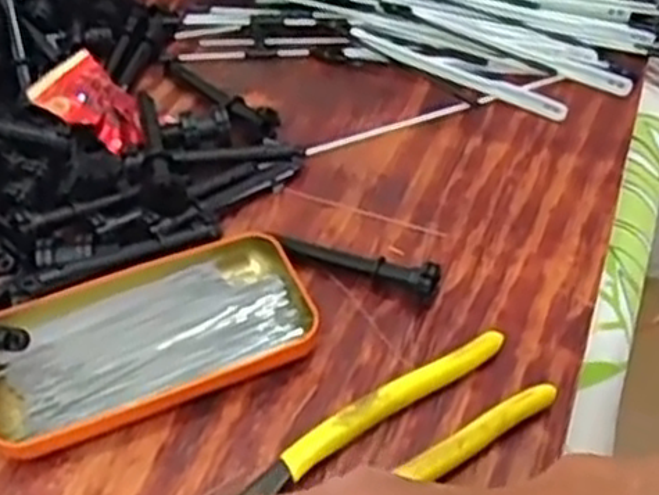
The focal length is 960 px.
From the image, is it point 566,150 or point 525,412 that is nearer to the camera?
point 525,412

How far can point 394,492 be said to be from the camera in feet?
1.102

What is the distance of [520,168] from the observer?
53.8 cm

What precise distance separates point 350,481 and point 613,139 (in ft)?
1.023

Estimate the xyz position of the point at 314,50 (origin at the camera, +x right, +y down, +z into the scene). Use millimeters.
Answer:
(-9, -127, 623)

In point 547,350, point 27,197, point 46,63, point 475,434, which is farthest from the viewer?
point 46,63

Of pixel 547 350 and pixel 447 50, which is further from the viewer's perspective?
pixel 447 50

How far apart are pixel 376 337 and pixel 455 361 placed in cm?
4.4

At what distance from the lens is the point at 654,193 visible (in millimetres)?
559

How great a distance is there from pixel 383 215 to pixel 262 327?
0.102 metres

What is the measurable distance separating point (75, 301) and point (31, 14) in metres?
0.234

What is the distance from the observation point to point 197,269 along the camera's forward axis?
0.476 m

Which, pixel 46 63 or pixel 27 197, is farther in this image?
pixel 46 63

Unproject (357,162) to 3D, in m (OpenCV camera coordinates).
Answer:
(0.016, -0.048, 0.547)

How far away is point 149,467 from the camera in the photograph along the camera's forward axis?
0.413 meters

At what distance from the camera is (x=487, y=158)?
21.62 inches

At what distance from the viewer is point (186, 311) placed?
0.466 meters

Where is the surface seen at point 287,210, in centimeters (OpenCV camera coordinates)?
(-2.2, -2.0, 52.1)

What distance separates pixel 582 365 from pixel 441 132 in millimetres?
174

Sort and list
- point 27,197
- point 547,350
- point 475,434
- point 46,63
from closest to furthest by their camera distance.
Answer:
point 475,434, point 547,350, point 27,197, point 46,63

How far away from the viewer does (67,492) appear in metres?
0.404

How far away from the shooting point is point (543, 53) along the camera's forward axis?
0.601 meters

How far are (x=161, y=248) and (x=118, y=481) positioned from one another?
0.385ft
